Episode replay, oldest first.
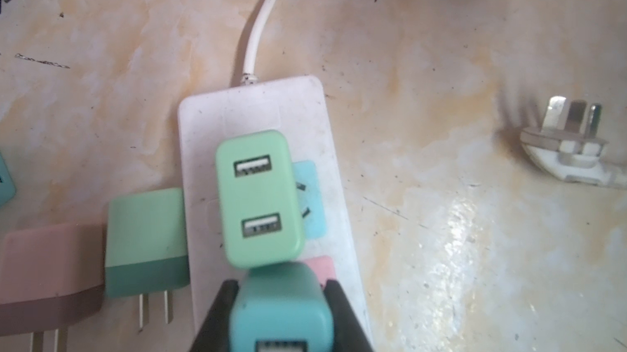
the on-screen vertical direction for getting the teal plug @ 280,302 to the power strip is up
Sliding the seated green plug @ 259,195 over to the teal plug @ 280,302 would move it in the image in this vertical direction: down.
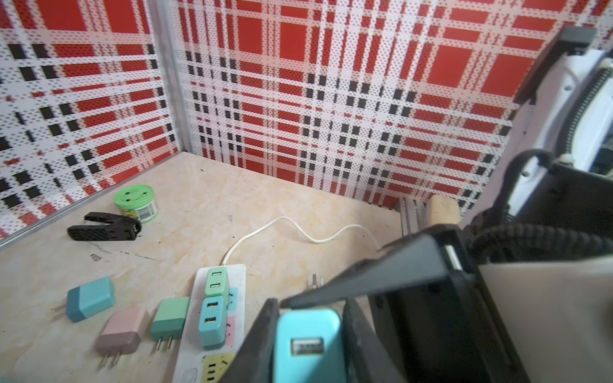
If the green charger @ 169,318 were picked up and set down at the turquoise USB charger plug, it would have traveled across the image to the right.
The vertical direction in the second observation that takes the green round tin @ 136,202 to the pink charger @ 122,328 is down.
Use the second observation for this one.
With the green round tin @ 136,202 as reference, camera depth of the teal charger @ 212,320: closer.
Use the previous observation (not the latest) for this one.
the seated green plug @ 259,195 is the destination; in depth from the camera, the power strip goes closer
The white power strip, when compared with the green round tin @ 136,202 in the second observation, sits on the right.
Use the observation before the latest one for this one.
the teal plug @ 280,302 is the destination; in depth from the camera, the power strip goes closer
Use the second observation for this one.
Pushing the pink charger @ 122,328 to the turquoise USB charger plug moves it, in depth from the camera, closer
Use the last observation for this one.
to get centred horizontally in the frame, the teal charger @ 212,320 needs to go right.
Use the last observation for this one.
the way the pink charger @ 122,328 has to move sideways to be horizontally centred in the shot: right.
